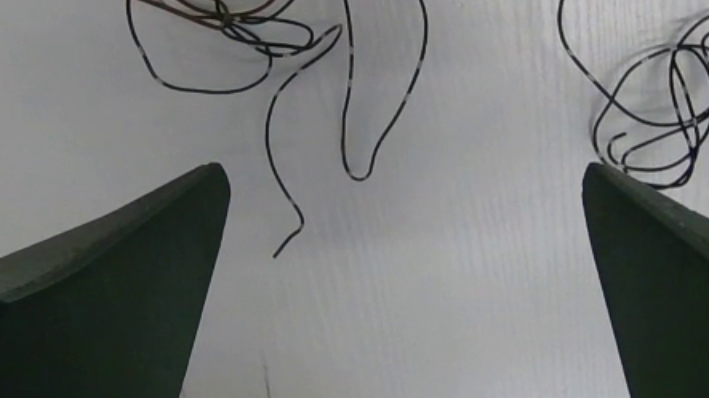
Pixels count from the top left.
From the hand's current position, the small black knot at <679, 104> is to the right.
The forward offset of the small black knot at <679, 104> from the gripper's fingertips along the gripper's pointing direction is 8.6 cm.
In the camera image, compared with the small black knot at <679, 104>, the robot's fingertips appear lower.
